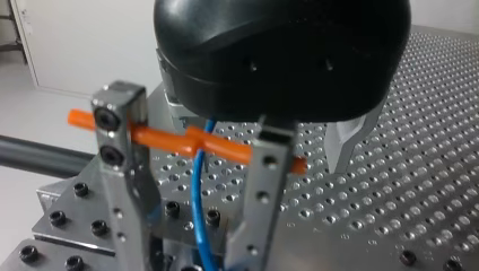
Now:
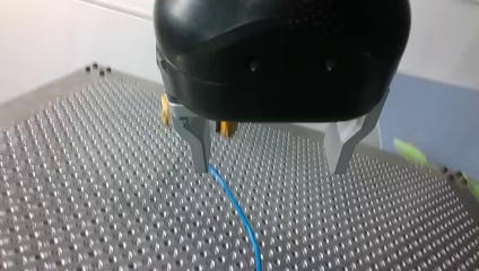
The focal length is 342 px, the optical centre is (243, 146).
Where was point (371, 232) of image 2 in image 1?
out of view
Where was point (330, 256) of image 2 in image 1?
out of view
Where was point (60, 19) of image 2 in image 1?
out of view
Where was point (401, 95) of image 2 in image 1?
out of view
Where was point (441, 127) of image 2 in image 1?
out of view
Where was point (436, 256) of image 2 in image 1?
out of view
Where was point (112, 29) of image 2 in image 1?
out of view
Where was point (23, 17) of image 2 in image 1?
out of view
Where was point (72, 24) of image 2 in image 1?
out of view
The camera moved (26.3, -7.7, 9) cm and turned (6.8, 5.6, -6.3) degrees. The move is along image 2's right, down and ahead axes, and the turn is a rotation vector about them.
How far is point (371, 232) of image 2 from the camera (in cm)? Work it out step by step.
In image 1: out of view, so can't triangulate
Estimated depth: about 47.1 cm
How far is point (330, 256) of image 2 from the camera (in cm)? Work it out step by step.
In image 1: out of view, so can't triangulate
Estimated depth: about 40.9 cm
